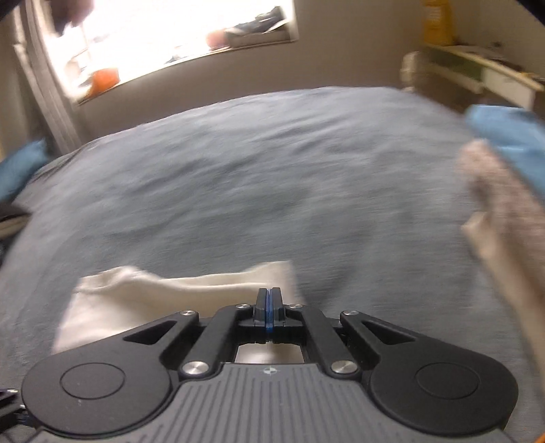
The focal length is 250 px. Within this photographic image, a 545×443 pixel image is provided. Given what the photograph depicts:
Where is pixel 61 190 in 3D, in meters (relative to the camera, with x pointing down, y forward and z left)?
(-0.100, 0.455, 0.510)

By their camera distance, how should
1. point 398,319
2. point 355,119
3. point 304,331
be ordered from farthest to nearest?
point 355,119, point 398,319, point 304,331

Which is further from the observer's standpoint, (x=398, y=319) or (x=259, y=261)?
(x=259, y=261)

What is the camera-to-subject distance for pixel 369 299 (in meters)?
0.194

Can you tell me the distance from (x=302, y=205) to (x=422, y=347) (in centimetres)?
23.9

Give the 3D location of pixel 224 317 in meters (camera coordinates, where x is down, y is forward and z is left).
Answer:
(0.030, 0.085, 0.016)

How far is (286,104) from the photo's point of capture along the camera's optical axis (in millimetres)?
554

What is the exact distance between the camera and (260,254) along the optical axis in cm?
24.5

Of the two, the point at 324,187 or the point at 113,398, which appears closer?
the point at 113,398

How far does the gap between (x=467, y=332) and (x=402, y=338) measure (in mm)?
155

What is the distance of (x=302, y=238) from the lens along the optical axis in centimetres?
25.3

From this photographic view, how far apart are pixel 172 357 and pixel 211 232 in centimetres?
22.2

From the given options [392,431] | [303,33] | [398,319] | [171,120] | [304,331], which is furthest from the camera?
[303,33]

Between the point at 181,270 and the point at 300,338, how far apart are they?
7.32 inches

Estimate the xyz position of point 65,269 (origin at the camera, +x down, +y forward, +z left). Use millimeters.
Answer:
(52, 265, 286)

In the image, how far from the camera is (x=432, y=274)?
0.198m

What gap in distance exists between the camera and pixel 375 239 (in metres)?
0.238

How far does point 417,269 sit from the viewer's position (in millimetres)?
206

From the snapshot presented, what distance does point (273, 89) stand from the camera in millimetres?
1193

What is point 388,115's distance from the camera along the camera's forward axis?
0.458m

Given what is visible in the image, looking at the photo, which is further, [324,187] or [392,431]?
[324,187]

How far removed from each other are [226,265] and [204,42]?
5.646 feet

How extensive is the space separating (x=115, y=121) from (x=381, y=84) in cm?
156.6
